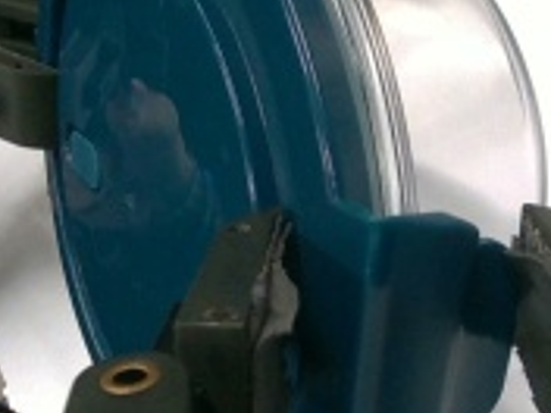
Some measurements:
Q: Depth to the spot at pixel [245, 10], please. Use a full sentence.
A: From the look of it, the spot at pixel [245, 10] is 10.1 cm from the camera.
Q: Of the spot at pixel [4, 79] and the spot at pixel [333, 183], which lies nearer to the camera? Use a full sentence.
A: Checking the spot at pixel [4, 79] against the spot at pixel [333, 183], the one with less depth is the spot at pixel [333, 183].
Q: Compare the spot at pixel [242, 158] with the spot at pixel [236, 392]: which one is closer to the camera? Use a full sentence.
A: Of the spot at pixel [242, 158] and the spot at pixel [236, 392], the lower depth value goes to the spot at pixel [236, 392].
Q: What's the depth of the spot at pixel [405, 323] in this frame? Use a full sentence.
A: The spot at pixel [405, 323] appears at a camera distance of 9.1 cm.
Q: At what distance from the camera does the spot at pixel [267, 405] appear? Tell me briefly.
A: The spot at pixel [267, 405] sits 7.7 cm from the camera.
Q: How far does the spot at pixel [267, 405] sit from the spot at pixel [236, 392]? Use a full sentence.
A: The distance of the spot at pixel [236, 392] from the spot at pixel [267, 405] is about 0.7 cm.
Q: Estimate, in the real 3D scene, the distance from the spot at pixel [405, 323] to the spot at pixel [245, 10]. Use a full sentence.
A: Going straight from the spot at pixel [405, 323] to the spot at pixel [245, 10] covers 5.1 cm.
